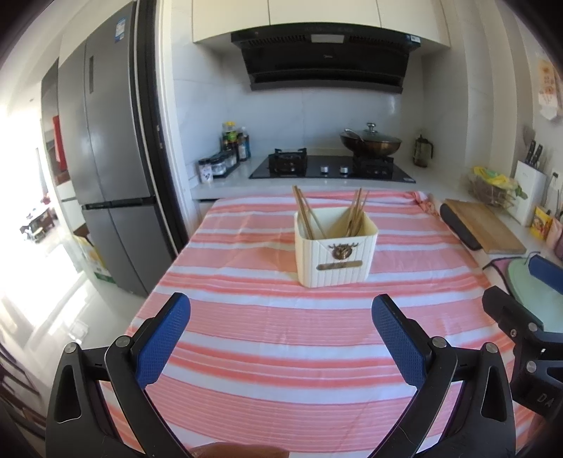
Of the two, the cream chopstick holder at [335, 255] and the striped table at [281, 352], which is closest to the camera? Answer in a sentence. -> Between the striped table at [281, 352] and the cream chopstick holder at [335, 255], the nearer to the camera turns out to be the striped table.
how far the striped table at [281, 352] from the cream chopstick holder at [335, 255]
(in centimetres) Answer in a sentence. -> The striped table at [281, 352] and the cream chopstick holder at [335, 255] sit about 20.4 cm from each other.
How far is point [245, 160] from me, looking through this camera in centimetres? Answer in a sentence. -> The z-distance from the camera to point [245, 160] is 123.4 cm.
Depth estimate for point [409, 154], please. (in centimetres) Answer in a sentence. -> In this image, the depth of point [409, 154] is roughly 115.4 cm.
